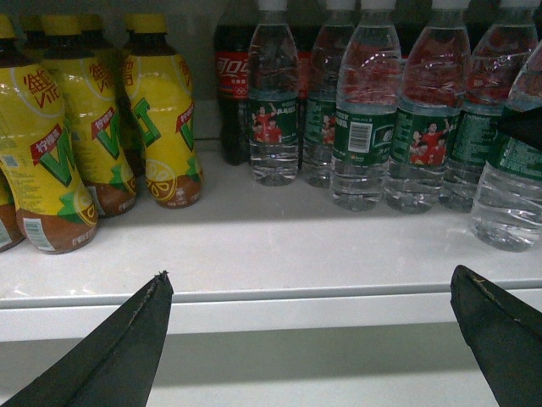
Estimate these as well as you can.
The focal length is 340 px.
**Question:** Is the camera closer to the spot at 323,252 than to the cola bottle at pixel 231,94? Return JSON.
**Answer:** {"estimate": true}

**Question:** Is the camera closer to the spot at 307,58 than to the spot at 156,86? Return JSON.
**Answer:** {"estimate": false}

**Question:** Is the camera closer to the spot at 256,293 than to the spot at 185,236? Return JSON.
**Answer:** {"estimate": true}

**Question:** camera to the spot at 52,160 distance pls
Use millimetres. Return JSON.
**Answer:** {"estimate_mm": 288}

**Question:** The spot at 441,259 is how far from the camera? Use millimetres. Return JSON.
**Answer:** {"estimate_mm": 328}

**Question:** I need the actual distance from the cola bottle at pixel 231,94 to the spot at 307,58, not the on-screen one. Use millimetres. Return JSON.
**Answer:** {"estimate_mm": 111}

